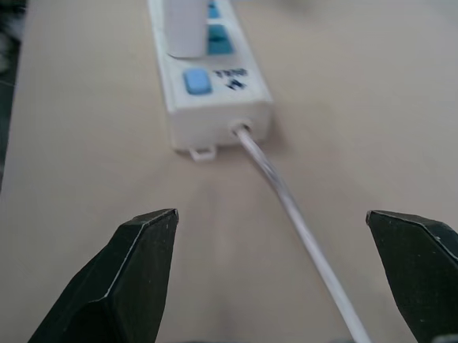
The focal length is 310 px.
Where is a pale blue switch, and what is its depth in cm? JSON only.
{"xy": [197, 80], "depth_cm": 17.4}
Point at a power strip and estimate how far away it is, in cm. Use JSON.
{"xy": [216, 92], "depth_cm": 17.4}
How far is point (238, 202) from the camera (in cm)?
17.4
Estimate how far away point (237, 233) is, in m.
0.161
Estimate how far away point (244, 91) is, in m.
0.178
